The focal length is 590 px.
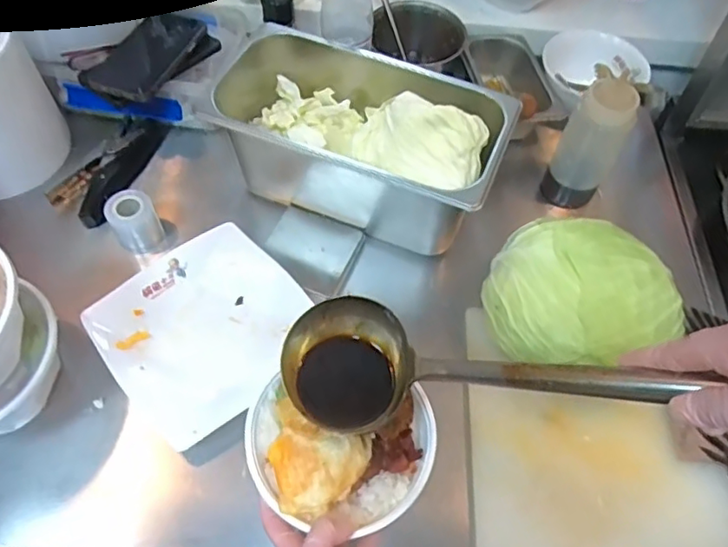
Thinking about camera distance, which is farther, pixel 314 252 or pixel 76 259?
pixel 76 259

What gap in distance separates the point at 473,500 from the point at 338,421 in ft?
0.635

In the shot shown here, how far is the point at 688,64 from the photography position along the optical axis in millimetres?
866

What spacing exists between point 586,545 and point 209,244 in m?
0.498

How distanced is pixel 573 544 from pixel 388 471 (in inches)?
7.64

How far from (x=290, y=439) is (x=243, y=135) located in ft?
1.114

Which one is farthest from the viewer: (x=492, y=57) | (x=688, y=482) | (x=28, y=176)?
(x=492, y=57)

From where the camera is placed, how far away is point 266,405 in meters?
0.528

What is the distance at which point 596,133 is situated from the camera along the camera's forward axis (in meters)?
0.667

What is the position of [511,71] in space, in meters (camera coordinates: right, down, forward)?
(0.218, -0.298, 0.866)

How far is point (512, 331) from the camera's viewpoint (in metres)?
0.569

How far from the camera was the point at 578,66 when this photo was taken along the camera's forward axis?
2.916 feet

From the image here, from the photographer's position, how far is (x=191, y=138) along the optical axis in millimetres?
832

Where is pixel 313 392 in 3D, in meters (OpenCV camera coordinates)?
(-0.059, 0.140, 0.689)

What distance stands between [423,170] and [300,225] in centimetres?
16.9

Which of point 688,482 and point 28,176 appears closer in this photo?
point 688,482

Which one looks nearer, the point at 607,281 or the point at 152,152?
the point at 607,281

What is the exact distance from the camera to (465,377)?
420 millimetres

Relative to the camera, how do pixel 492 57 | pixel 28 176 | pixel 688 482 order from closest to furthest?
pixel 688 482
pixel 28 176
pixel 492 57

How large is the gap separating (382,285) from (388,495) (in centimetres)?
31.9

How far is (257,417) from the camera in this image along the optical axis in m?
0.518

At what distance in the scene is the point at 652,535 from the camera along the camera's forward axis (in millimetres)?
540

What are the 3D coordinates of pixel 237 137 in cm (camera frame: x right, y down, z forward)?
(-14.2, -15.3, 66.2)
